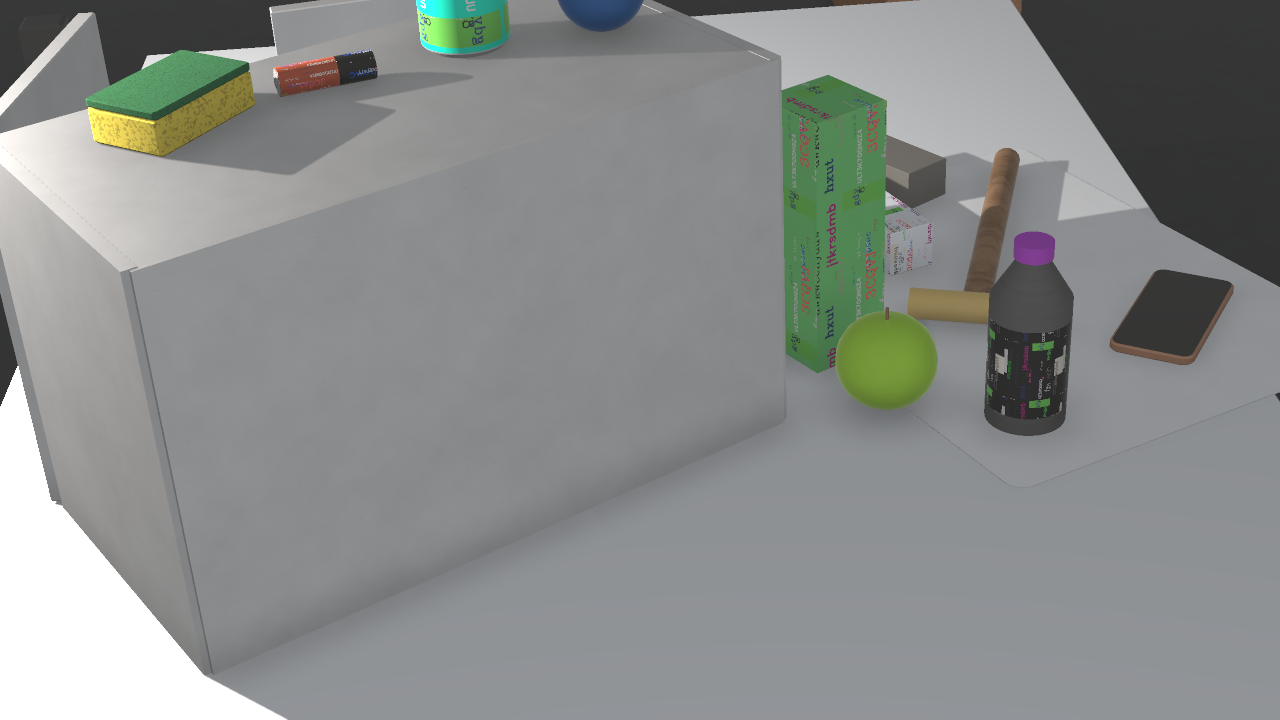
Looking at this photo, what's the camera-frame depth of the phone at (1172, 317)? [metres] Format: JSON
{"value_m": 1.63}
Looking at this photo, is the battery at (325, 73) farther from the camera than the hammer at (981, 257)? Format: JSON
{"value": false}
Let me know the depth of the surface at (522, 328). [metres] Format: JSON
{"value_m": 1.34}
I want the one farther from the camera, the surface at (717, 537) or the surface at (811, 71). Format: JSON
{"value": "surface at (811, 71)"}
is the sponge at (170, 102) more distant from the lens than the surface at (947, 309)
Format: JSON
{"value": false}
